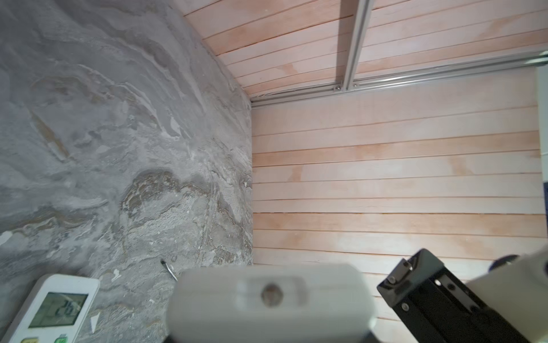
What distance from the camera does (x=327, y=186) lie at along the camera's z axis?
2.494 feet

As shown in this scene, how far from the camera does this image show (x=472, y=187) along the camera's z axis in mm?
635

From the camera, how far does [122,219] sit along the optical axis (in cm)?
27.0

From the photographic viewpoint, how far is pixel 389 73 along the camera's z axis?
0.68m

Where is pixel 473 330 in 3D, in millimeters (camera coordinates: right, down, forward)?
(182, 127, 169)

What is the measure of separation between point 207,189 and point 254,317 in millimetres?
445

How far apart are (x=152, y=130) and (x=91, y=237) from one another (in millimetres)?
168

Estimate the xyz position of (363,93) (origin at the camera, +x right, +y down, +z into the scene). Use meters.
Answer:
(0.363, -0.297, 0.732)

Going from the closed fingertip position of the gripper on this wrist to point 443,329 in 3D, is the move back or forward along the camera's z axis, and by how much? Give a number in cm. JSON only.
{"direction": "forward", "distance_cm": 8.8}

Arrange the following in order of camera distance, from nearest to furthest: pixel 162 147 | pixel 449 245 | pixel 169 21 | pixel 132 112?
pixel 132 112 → pixel 162 147 → pixel 169 21 → pixel 449 245

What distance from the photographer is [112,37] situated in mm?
265

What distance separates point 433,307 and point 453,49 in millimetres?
727

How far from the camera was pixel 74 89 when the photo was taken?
0.22m

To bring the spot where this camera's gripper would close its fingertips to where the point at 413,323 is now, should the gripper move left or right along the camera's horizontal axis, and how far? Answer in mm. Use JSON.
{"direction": "right", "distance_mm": 148}

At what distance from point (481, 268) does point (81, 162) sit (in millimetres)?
1036

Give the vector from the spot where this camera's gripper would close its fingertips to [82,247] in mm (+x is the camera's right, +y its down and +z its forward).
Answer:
(-216, 26, 129)

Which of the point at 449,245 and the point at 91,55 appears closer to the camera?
the point at 91,55

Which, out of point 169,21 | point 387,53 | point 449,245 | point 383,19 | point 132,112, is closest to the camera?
point 132,112

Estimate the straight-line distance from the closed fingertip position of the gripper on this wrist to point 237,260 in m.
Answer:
0.56

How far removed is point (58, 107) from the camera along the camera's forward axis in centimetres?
20.8

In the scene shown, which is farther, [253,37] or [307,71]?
[307,71]

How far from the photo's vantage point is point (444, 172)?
657mm

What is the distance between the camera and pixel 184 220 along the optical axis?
38.7 cm

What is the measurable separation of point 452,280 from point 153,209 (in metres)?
0.40

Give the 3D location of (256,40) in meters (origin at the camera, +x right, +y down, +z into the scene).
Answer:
(-0.031, -0.347, 0.522)

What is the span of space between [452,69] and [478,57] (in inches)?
2.69

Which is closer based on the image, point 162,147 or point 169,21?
point 162,147
